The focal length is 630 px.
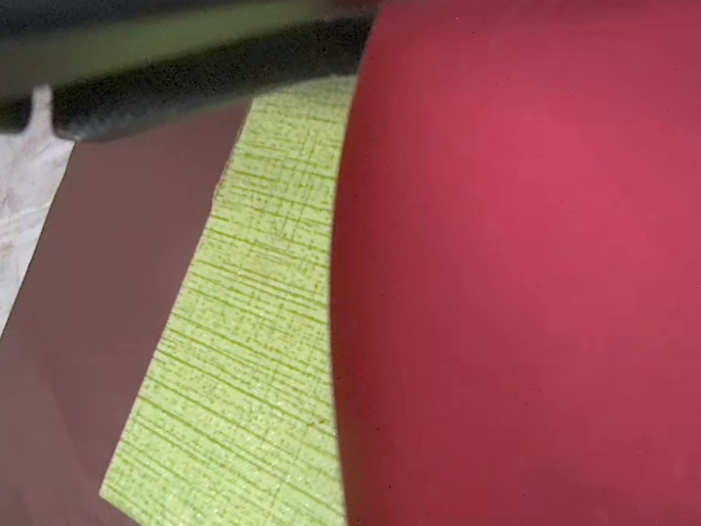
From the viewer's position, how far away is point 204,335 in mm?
172

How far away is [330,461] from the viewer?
13.9 centimetres

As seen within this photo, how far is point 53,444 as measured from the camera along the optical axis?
0.310 metres

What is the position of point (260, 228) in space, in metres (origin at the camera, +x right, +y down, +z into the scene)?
(-0.024, -0.007, 0.174)

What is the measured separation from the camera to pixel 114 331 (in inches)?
12.36

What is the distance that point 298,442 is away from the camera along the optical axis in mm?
144

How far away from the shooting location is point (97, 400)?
0.304 m

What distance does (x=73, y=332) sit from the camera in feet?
1.084

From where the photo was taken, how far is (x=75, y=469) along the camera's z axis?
11.66 inches

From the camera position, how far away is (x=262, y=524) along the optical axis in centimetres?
14.2
